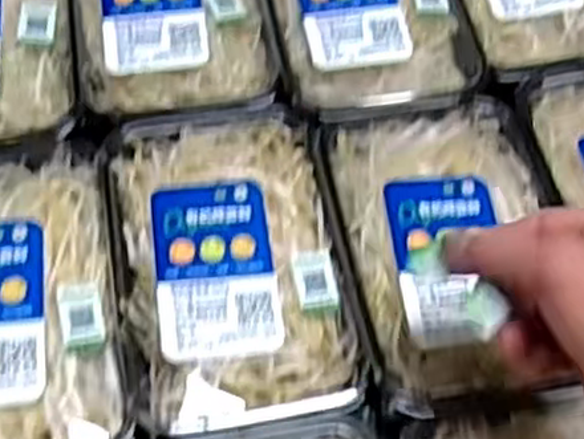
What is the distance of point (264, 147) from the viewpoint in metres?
0.528

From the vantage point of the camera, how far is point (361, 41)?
541mm

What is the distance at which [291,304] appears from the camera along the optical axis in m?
0.473

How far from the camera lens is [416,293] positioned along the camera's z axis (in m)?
0.464

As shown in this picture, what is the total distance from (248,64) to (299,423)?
0.220 meters

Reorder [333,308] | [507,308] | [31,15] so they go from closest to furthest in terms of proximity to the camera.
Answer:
[507,308], [333,308], [31,15]

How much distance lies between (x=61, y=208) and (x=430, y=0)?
0.251 m

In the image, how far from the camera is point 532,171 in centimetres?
51.6

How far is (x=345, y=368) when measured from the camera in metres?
0.468

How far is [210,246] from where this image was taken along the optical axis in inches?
18.96

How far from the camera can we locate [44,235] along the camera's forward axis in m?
0.489

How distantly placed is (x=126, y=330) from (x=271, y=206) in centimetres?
10.4

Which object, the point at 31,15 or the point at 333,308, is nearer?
the point at 333,308

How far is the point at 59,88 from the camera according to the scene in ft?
1.767

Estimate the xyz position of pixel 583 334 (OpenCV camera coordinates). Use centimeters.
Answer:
(10.4, 4.1, 32.5)

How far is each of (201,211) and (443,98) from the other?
160 mm

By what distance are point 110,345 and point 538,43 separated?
31.1 cm

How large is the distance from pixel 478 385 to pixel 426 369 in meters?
0.026

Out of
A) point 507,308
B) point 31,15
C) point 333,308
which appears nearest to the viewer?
point 507,308

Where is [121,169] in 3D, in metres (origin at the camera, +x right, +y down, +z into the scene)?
(-0.092, -0.028, 0.509)

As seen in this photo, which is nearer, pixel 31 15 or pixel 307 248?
pixel 307 248

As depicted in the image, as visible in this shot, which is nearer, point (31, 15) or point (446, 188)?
point (446, 188)

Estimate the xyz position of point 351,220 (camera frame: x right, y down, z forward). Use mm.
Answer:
(32, 1, 500)
